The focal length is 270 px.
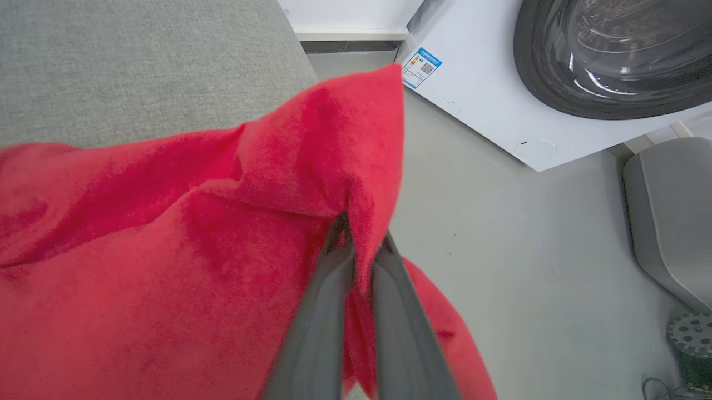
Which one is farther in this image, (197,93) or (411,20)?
(411,20)

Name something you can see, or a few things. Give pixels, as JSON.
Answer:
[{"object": "white washing machine", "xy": [478, 105]}, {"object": "pale floor", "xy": [501, 266]}]

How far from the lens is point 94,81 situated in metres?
0.13

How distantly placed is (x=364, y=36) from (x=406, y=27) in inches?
5.29

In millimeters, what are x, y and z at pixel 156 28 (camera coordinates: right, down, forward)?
(-119, -101, 157)

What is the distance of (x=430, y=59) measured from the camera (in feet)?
1.87

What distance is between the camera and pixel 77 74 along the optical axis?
12.8 centimetres

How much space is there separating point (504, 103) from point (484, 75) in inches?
3.32

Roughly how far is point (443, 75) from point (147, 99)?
0.57 m

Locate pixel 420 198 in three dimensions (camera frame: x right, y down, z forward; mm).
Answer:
(134, 5, 547)

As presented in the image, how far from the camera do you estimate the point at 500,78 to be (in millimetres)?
545

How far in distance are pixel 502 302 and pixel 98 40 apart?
2.134 ft

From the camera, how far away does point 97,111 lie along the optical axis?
127 mm

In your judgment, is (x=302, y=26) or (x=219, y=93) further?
(x=302, y=26)

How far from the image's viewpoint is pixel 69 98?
123 millimetres

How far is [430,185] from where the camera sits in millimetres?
568

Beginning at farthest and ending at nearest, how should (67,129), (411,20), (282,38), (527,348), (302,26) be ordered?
(411,20) > (302,26) > (527,348) > (282,38) > (67,129)

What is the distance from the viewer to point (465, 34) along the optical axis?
1.679ft
